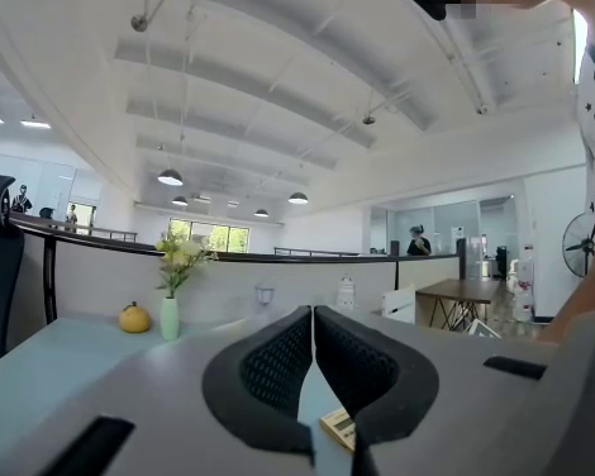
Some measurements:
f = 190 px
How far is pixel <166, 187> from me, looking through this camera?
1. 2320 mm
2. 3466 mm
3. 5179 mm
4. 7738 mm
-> 3
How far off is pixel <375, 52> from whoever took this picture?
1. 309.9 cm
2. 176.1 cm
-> 2
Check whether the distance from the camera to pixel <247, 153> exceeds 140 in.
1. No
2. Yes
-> 2
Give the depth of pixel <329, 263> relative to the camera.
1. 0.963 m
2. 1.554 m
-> 1
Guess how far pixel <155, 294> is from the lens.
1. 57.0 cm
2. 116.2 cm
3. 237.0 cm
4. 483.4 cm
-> 1
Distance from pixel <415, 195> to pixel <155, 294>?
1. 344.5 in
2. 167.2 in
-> 2
